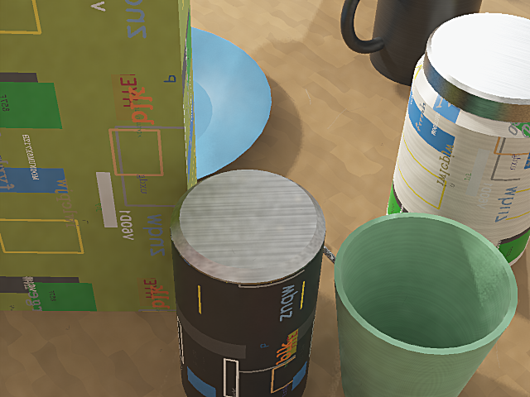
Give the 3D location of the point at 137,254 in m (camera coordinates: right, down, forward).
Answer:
(-0.066, 0.029, 0.415)

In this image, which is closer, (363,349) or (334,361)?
(363,349)

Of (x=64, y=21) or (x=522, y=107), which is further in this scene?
(x=522, y=107)

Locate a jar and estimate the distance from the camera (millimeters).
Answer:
[470, 131], 397 millimeters

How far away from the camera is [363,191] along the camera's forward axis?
1.723ft

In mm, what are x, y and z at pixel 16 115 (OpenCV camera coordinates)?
(-108, -36, 349)

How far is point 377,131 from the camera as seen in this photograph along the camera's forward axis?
569 mm

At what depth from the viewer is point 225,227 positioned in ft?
1.09

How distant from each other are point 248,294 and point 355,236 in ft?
0.25

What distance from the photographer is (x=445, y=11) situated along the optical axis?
561 millimetres

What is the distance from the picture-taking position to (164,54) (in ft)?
1.07

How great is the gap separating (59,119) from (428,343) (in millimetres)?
225

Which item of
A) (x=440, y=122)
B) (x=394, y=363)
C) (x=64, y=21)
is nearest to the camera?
(x=64, y=21)

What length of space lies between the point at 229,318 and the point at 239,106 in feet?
0.85

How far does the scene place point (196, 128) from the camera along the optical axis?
559 millimetres

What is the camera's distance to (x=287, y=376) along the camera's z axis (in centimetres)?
37.6

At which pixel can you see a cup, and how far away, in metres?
(418, 305), 0.420 metres

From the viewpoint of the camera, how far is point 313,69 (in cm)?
62.1

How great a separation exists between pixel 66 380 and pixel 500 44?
0.29 m
